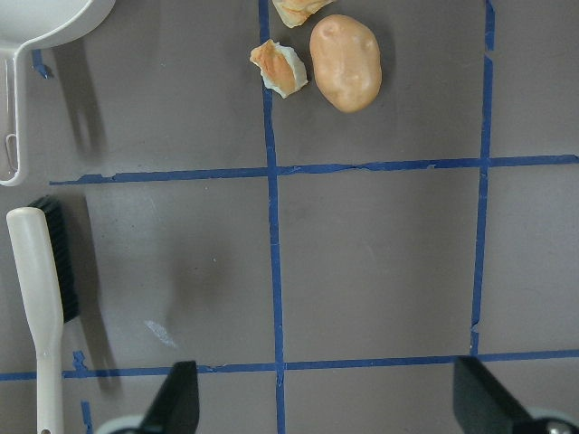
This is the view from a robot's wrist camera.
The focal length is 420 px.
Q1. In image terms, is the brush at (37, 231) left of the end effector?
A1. yes

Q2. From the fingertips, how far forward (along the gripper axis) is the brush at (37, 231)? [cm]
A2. approx. 26.8 cm

